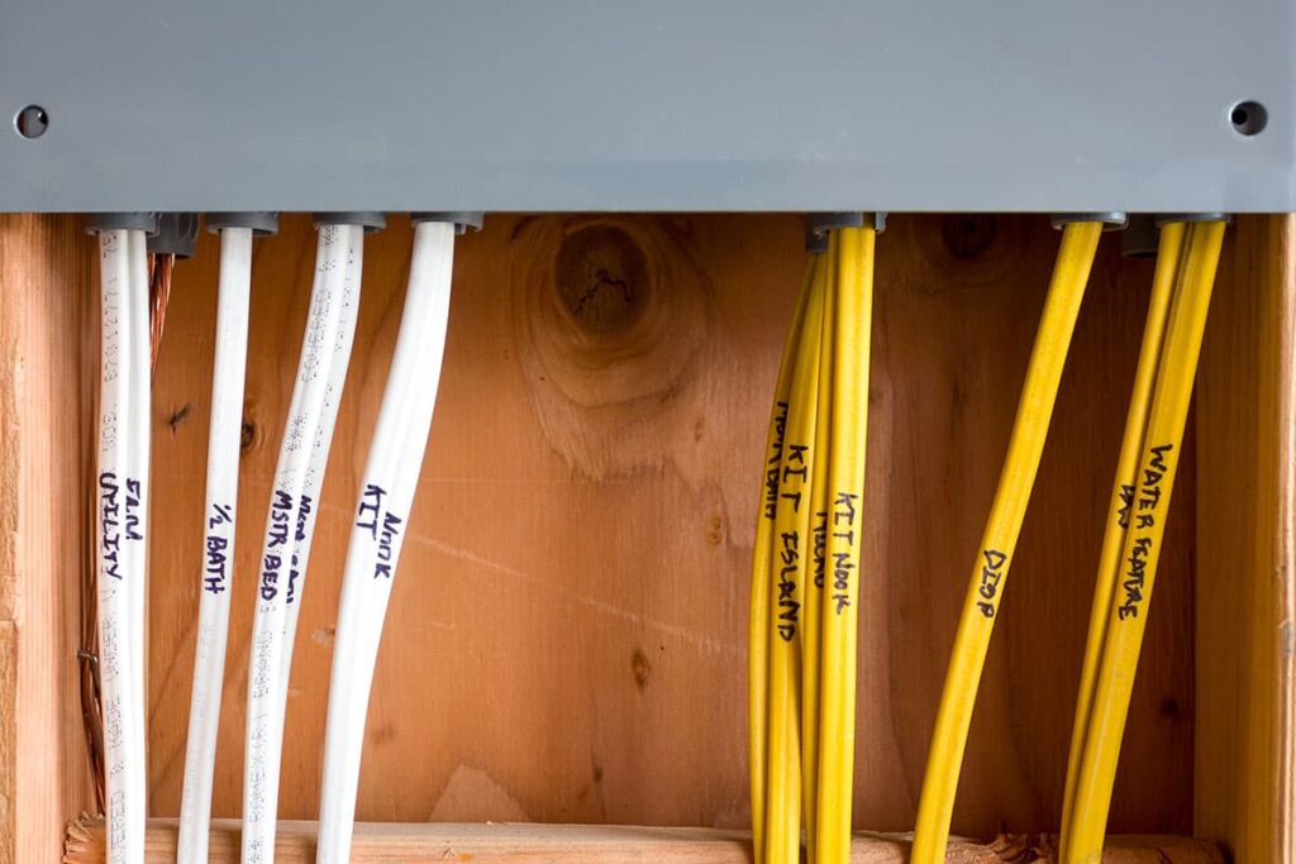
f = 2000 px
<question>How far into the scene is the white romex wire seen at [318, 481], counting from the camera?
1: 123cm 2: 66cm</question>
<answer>2: 66cm</answer>
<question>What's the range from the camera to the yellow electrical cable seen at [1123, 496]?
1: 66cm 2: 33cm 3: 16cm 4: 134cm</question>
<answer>1: 66cm</answer>
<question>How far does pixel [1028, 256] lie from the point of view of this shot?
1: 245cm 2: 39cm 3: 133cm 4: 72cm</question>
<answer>4: 72cm</answer>
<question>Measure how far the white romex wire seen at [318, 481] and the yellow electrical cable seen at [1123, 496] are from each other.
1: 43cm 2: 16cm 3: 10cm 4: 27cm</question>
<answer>4: 27cm</answer>
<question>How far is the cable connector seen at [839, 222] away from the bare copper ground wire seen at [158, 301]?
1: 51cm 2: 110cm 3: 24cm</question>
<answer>3: 24cm</answer>
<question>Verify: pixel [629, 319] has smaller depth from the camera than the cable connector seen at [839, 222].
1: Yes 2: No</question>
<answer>2: No</answer>
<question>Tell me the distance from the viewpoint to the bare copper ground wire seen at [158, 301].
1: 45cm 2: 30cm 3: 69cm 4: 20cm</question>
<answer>3: 69cm</answer>
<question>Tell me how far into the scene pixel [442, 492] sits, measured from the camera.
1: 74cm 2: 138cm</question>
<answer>1: 74cm</answer>
